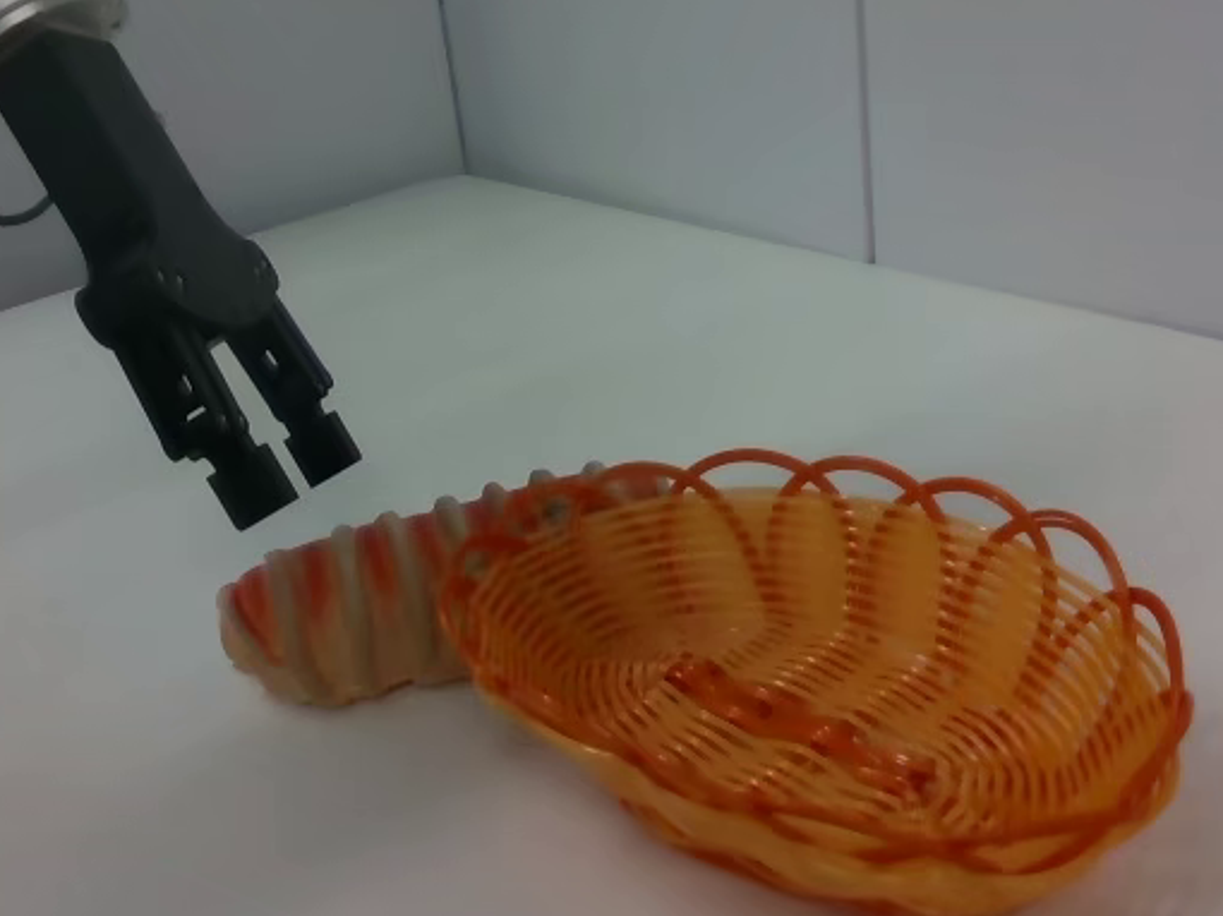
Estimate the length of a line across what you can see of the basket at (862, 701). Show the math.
Real size ≈ 18.4 cm
Opposite edges: (442, 589), (1175, 752)
Apparent size = √((1175 - 442)² + (752 - 589)²) = 751 px
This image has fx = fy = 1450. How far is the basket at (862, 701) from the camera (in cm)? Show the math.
Depth = focal length × real size / apparent size = 1450 × 18.4 / 751 = 35.5 cm
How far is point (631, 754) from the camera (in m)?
0.32
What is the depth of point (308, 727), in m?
0.43
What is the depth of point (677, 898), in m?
0.34
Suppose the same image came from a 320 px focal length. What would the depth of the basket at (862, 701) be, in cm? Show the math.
Depth = focal length × real size / apparent size = 320 × 18.4 / 751 = 7.8 cm
